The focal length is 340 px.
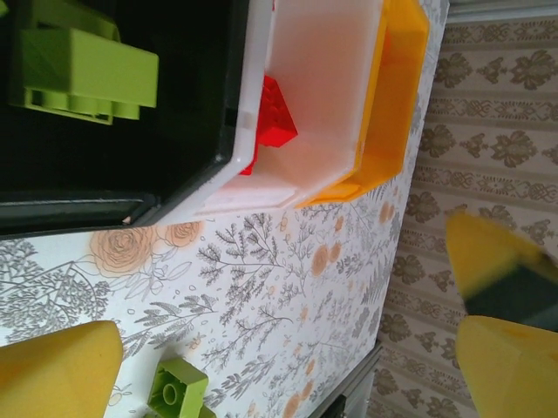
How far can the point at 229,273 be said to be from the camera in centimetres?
27.6

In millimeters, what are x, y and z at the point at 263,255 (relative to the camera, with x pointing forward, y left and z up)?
(311, 17, -42)

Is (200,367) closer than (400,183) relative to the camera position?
Yes

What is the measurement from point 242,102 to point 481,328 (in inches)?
4.33

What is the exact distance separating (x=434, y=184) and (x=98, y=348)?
725 mm

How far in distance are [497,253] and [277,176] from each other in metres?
0.149

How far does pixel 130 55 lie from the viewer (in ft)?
0.381

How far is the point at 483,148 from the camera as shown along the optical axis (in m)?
0.653

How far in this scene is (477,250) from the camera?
187 millimetres

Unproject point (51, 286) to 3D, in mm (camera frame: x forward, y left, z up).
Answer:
(166, 113, -38)

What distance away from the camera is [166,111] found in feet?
0.505

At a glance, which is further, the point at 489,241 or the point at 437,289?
the point at 437,289

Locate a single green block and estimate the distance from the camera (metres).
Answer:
(179, 388), 0.228 metres

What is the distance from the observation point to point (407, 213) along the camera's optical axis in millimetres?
739

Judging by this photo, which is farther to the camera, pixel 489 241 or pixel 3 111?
pixel 489 241

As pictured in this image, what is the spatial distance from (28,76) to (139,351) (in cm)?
17.3

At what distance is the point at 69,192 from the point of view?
0.403 ft

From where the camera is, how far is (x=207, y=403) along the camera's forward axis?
0.953 feet
